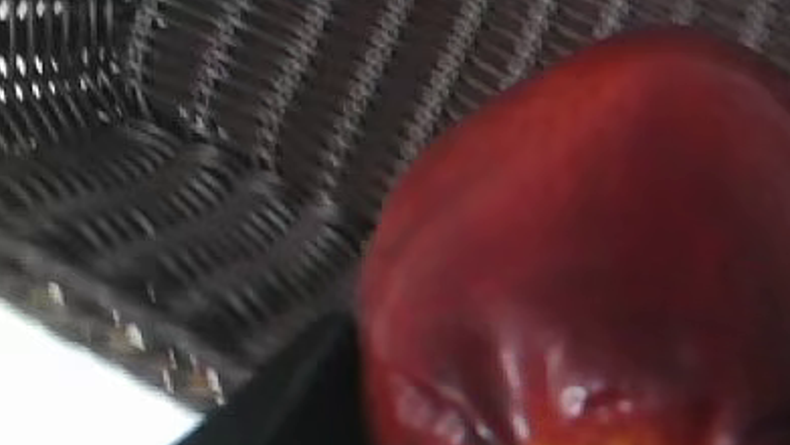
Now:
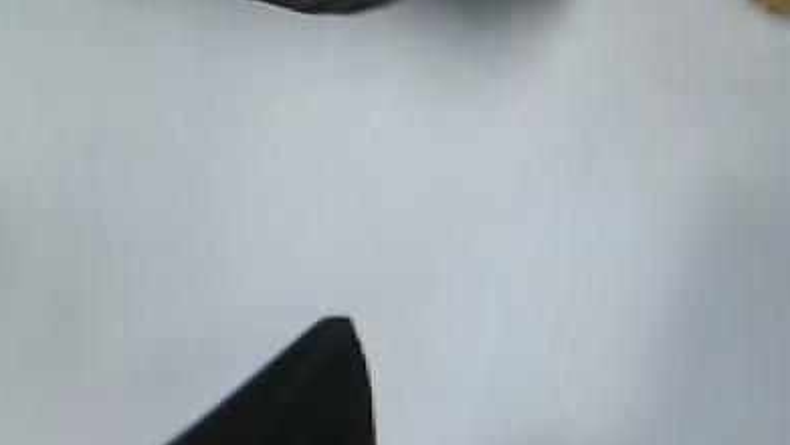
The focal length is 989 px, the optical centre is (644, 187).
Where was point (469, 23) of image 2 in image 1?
hidden
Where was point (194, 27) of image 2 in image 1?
hidden
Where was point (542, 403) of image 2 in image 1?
out of view
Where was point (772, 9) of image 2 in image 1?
out of view
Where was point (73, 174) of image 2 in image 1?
out of view
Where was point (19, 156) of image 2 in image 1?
out of view
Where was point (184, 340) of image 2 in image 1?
out of view
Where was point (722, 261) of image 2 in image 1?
out of view
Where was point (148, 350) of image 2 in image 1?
out of view
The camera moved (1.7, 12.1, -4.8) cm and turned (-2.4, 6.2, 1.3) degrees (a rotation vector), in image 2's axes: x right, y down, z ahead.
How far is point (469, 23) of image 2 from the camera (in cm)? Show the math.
In image 1: hidden, so can't triangulate
Estimated depth ≈ 35.4 cm
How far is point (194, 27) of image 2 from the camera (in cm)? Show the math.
In image 1: hidden, so can't triangulate
Estimated depth ≈ 35.9 cm
